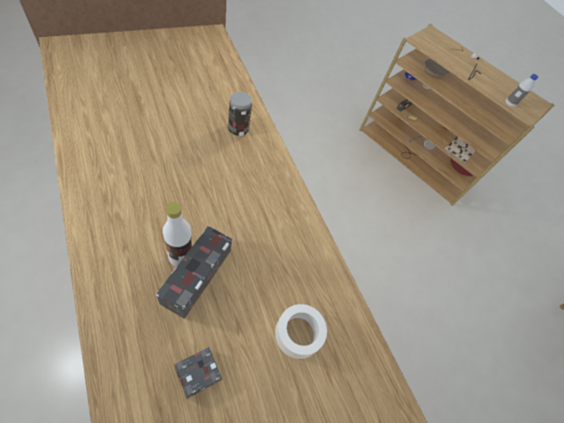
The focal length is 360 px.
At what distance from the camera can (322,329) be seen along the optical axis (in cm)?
83.9

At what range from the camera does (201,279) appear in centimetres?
82.7

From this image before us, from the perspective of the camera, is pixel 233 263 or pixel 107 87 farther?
pixel 107 87

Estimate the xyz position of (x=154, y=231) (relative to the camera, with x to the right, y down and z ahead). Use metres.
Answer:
(-0.333, 0.052, 0.949)

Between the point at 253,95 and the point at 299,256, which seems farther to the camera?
the point at 253,95

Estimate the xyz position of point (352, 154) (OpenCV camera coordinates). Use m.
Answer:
(0.461, -0.369, 2.357)

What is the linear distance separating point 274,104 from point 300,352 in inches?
77.90

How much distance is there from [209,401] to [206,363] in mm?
76

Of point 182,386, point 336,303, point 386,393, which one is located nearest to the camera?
point 182,386

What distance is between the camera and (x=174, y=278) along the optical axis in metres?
0.818

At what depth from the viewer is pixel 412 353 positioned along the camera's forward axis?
1.734 meters

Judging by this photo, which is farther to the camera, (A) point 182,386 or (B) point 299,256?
(B) point 299,256

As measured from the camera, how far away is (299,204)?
3.510 feet

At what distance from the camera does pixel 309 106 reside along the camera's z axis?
2533mm

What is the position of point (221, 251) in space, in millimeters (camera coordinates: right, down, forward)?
(-145, 96, 872)

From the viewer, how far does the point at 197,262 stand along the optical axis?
2.780 ft

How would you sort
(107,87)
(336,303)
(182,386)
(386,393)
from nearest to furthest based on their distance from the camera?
(182,386) → (386,393) → (336,303) → (107,87)

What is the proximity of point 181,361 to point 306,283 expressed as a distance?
352 millimetres

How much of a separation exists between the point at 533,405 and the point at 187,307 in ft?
5.866

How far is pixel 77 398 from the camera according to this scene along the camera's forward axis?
4.649 ft

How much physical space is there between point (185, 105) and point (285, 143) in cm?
116.3

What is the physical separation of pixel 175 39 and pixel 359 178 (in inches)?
52.38

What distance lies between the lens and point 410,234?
6.882 feet
